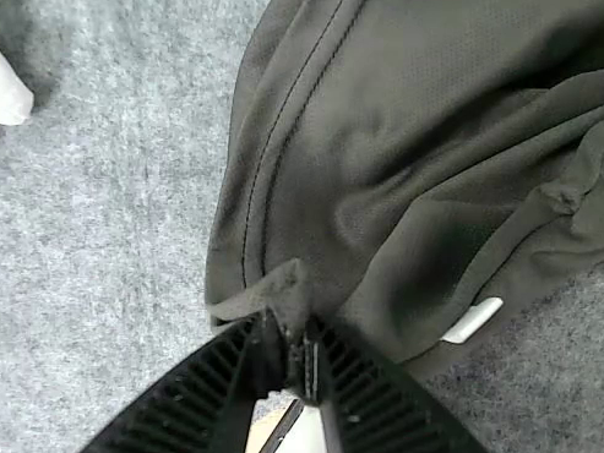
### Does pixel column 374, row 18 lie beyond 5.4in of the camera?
Yep.

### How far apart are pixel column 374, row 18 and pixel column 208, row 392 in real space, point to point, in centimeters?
12.8cm.

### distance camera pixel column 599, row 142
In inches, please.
7.1in.

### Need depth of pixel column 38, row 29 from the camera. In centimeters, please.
19.9cm.

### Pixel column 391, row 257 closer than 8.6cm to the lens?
Nope.

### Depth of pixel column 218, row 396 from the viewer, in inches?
3.9in.

